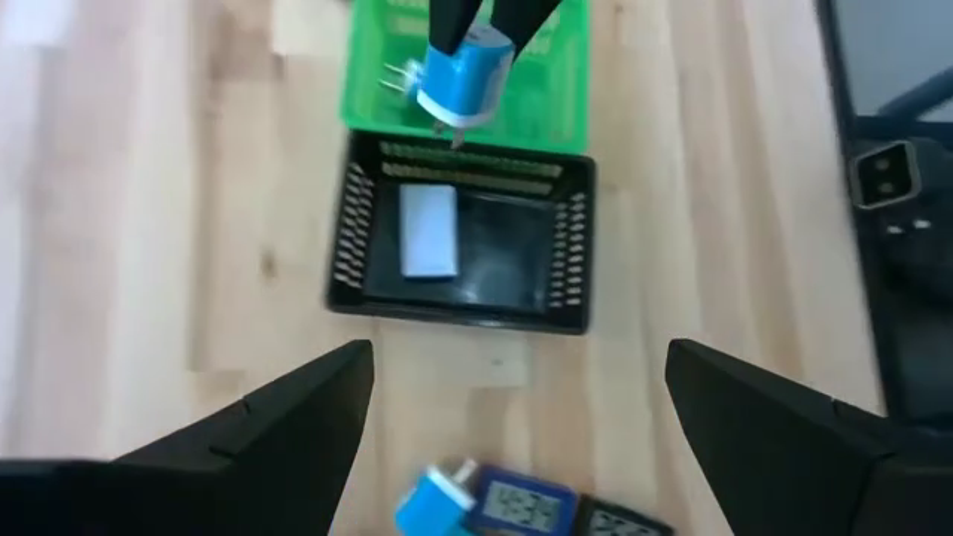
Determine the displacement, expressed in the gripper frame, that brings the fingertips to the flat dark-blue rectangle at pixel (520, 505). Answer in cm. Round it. Right by 1 cm, then down by 19 cm, then forward by 14 cm.
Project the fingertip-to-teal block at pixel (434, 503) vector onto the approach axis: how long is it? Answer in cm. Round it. 12 cm.
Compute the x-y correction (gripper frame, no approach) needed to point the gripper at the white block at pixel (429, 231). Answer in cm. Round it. Left by 4 cm, then down by 3 cm.
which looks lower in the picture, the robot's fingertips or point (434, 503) Point (434, 503).
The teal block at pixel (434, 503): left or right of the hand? Left.
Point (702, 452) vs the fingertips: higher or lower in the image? Lower.
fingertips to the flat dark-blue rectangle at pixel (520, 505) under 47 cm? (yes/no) Yes.
